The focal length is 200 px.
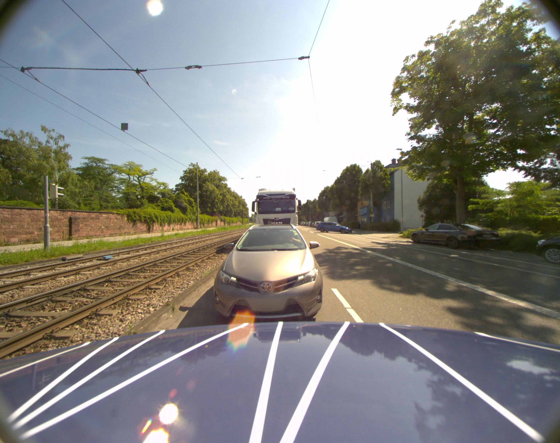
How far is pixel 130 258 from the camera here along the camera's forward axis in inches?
373

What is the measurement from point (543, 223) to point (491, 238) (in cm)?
598

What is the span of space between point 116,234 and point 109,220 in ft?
4.42

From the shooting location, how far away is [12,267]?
21.0ft

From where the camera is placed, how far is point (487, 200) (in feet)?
53.3

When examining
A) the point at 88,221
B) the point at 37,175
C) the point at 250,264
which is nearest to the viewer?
the point at 250,264

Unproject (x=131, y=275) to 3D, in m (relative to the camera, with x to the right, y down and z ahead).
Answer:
(-4.70, 1.63, 6.18)

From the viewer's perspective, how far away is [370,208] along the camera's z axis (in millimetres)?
31136

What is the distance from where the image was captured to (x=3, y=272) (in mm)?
6061

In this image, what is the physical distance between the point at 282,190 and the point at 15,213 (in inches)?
582

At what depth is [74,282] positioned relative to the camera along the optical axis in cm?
554

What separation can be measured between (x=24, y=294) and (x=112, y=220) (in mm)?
14855

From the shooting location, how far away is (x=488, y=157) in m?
13.0

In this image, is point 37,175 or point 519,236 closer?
point 519,236

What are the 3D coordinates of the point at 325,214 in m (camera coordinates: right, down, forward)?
(16.94, -3.52, 74.97)

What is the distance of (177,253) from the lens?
1068 centimetres

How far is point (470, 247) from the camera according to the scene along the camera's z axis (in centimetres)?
1042

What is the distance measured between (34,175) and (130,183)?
1240 centimetres

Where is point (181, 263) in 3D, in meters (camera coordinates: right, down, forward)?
(-4.17, 1.66, 8.21)

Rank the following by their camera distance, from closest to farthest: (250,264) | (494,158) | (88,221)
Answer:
1. (250,264)
2. (494,158)
3. (88,221)

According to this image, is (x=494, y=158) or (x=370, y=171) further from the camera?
(x=370, y=171)

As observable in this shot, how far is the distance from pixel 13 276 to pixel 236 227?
3207 cm

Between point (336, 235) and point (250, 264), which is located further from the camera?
point (336, 235)
